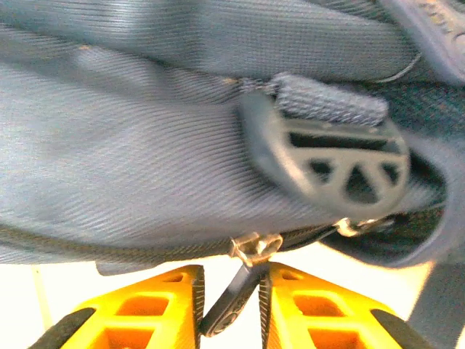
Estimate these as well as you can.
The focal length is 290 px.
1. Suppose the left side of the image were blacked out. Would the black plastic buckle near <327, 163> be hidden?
no
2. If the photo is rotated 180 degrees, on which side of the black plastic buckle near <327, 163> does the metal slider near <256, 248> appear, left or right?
right
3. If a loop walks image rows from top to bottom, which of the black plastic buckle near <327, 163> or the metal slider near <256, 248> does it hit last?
the metal slider
